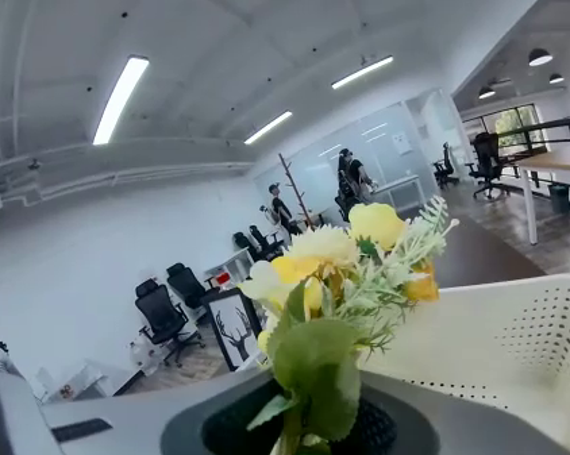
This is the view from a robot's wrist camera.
Straight-line distance, the spot at pixel (150,127) to the flowers at (332,280): 4.86 meters.
Straight-line distance, the spot at pixel (161,200) to the spot at pixel (170,250): 1.04 meters.
Straight-line distance, the spot at pixel (361,153) to the spot at pixel (299,154): 1.53 meters.
Straight-line distance, the spot at pixel (180,235) to the spot at pixel (355,143): 4.20 meters.
Checking the spot at pixel (170,250) against the flowers at (332,280), the one with less depth is the flowers at (332,280).
Of the spot at pixel (161,200) and the spot at pixel (299,154), the more remote from the camera is the spot at pixel (299,154).
